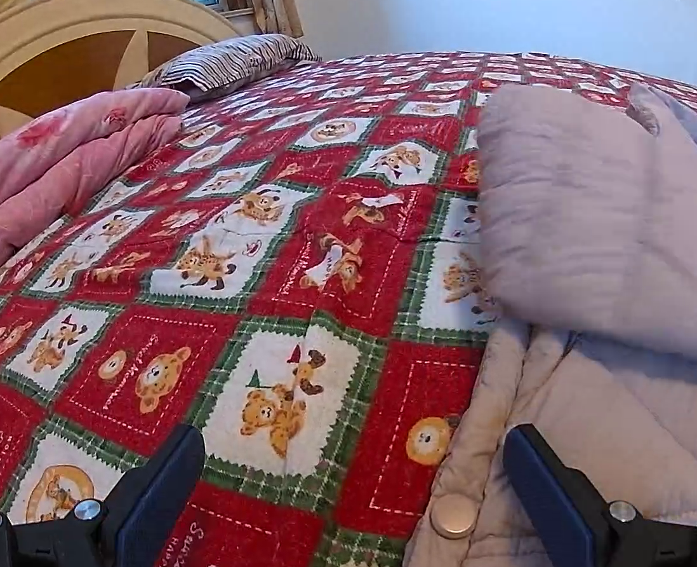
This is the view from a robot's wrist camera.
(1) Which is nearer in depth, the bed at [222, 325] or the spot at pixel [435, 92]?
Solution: the bed at [222, 325]
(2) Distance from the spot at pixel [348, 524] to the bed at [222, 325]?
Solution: roughly 12.7 cm
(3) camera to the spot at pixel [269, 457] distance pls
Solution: roughly 13.9 cm
